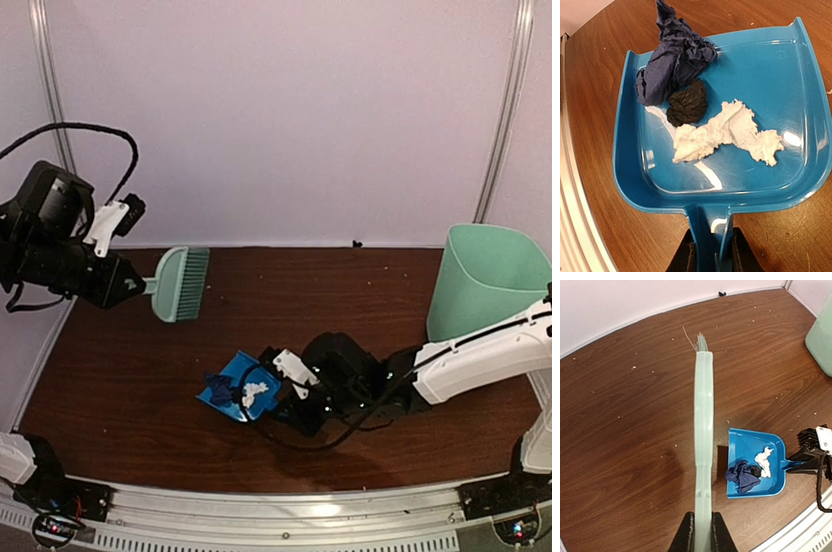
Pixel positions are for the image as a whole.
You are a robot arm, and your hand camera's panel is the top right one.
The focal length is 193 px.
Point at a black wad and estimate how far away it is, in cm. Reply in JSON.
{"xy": [687, 102], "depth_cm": 10.3}
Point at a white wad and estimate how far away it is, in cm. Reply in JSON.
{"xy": [724, 133], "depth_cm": 9.7}
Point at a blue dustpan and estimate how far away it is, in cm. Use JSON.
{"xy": [798, 113], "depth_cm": 9.5}
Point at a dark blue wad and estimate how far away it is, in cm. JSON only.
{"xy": [674, 59], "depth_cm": 10.1}
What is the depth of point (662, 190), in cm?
10.8
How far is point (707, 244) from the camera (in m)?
0.076
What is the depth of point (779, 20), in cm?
20.7
